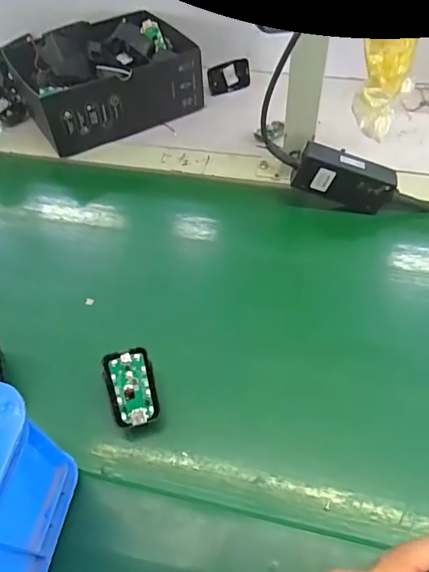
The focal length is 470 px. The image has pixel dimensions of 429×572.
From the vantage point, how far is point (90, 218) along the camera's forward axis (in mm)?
601

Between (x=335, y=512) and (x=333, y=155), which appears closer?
(x=335, y=512)

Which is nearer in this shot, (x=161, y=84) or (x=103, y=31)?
(x=161, y=84)

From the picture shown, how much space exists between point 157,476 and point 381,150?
530mm

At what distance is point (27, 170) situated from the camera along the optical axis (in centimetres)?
78.5

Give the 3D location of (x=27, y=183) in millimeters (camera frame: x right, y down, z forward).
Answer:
(-316, -172, 790)

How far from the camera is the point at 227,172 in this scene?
0.643 m

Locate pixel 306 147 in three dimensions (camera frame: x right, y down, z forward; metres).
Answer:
(0.107, -0.162, 0.554)

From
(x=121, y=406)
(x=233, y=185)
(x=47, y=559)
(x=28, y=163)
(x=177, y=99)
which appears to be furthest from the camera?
(x=28, y=163)

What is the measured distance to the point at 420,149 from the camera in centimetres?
65.8

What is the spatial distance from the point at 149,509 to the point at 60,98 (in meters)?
0.518

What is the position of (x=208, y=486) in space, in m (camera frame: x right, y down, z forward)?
(-0.005, 0.169, 0.388)

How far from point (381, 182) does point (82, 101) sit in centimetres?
40.4

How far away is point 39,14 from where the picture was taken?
1.062 metres

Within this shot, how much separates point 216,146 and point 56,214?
0.805 ft

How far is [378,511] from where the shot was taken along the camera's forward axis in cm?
37.1

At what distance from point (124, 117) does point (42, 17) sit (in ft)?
1.916

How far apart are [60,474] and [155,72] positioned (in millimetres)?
546

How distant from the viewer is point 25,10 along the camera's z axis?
1037 mm

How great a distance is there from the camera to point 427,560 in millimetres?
255

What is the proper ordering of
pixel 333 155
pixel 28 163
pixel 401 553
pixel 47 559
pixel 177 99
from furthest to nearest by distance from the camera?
pixel 28 163, pixel 177 99, pixel 333 155, pixel 47 559, pixel 401 553

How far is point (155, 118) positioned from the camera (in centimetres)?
71.5
